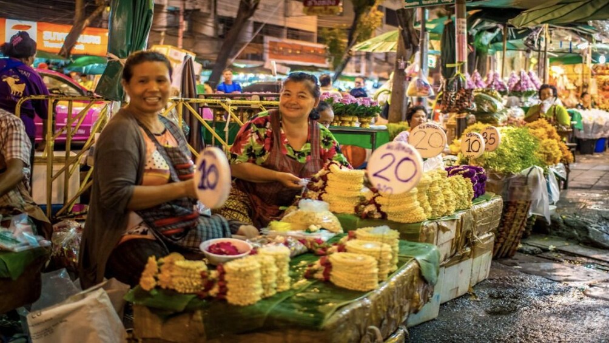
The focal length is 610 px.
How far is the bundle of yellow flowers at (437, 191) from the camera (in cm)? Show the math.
Edges: (432, 170), (440, 217)
Real size ≈ 32.9 cm
Size in pixels = sqrt((440 - 432)^2 + (217 - 170)^2) = 48 px
Depth = focal length * real size / size in pixels = 610 * 32.9 / 48 = 418.1 cm
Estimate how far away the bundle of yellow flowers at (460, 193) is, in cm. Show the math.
Edges: (458, 174), (466, 209)
Real size ≈ 27.5 cm
Size in pixels = sqrt((466 - 458)^2 + (209 - 174)^2) = 36 px
Depth = focal length * real size / size in pixels = 610 * 27.5 / 36 = 466.0 cm
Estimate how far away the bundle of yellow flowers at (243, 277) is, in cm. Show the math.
Edges: (243, 257), (243, 305)
Real size ≈ 19.1 cm
Size in pixels = 305 - 257 = 48 px
Depth = focal length * real size / size in pixels = 610 * 19.1 / 48 = 242.7 cm
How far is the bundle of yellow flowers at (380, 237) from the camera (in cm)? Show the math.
Edges: (357, 229), (396, 269)
Real size ≈ 26.8 cm
Size in pixels = sqrt((396 - 357)^2 + (269 - 229)^2) = 56 px
Depth = focal length * real size / size in pixels = 610 * 26.8 / 56 = 291.9 cm
